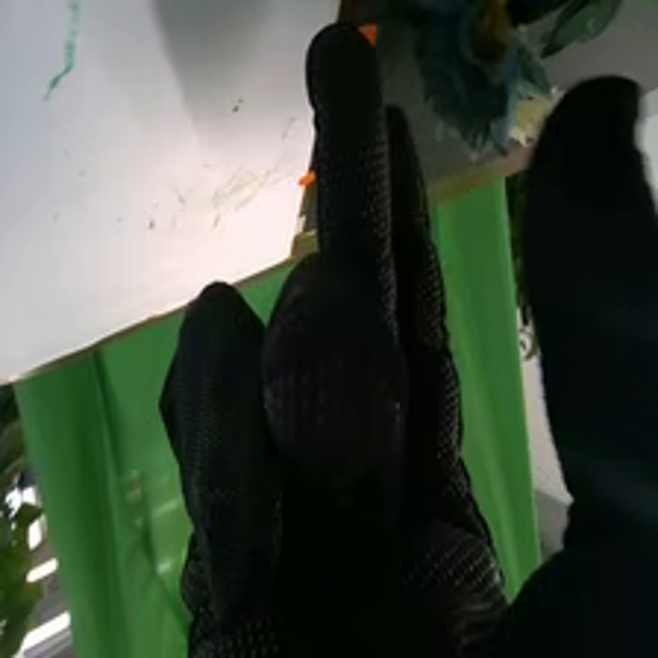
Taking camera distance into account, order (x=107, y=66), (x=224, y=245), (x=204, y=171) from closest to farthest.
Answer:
(x=107, y=66)
(x=204, y=171)
(x=224, y=245)

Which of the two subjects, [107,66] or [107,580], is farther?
[107,580]

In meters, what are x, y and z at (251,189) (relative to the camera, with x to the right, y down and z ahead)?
(-0.044, -0.042, 0.182)

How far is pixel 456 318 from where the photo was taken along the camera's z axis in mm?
1426

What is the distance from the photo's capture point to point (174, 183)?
14.8cm

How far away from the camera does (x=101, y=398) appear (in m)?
1.189

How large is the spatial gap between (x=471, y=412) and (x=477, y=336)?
0.186 metres

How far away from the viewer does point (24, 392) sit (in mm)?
1092

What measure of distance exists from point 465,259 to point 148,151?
1460mm

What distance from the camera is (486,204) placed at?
1.423 meters

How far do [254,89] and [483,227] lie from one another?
1.484 meters

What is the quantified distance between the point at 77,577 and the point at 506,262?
1.752 m

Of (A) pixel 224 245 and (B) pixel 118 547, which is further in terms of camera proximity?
(B) pixel 118 547

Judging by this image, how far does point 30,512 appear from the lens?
2322mm

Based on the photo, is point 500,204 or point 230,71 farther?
point 500,204

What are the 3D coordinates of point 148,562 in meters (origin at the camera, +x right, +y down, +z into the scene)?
(-0.679, 0.491, 1.217)

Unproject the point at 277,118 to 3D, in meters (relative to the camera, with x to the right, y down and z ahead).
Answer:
(-0.022, -0.048, 0.136)

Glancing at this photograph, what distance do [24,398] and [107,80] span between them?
1.398 meters

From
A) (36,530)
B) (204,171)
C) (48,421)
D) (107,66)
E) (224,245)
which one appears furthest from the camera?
(36,530)

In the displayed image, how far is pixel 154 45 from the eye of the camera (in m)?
0.088

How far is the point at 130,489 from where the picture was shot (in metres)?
1.206

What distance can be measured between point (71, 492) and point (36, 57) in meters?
1.374

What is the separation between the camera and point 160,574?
1226 mm
